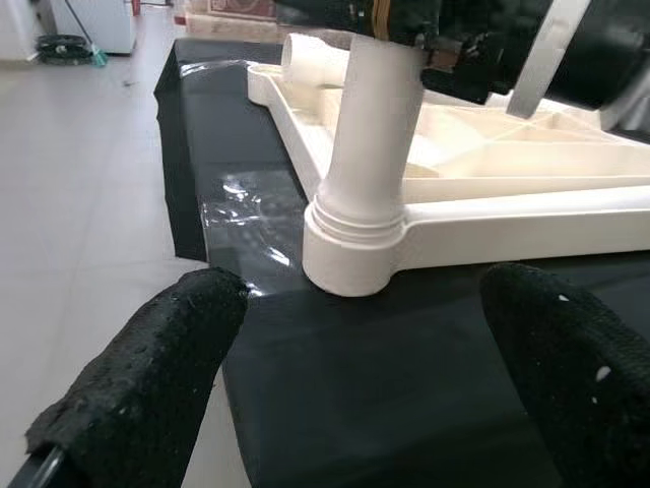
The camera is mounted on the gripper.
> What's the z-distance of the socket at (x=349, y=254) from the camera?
226 millimeters
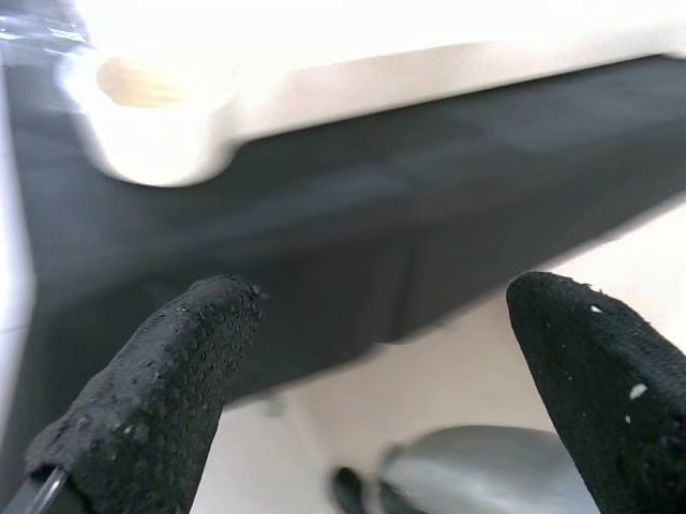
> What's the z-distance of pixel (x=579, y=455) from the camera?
74 millimeters
